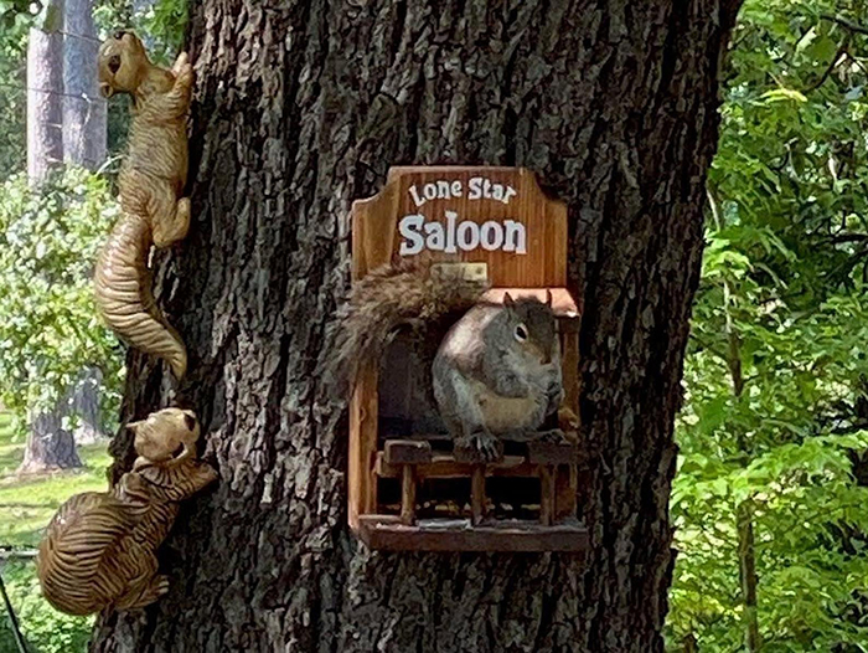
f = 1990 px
Give me a length estimate for the wooden feeder platform at pixel [478, 524]. A rough figure will do.
=> about 0.2 m
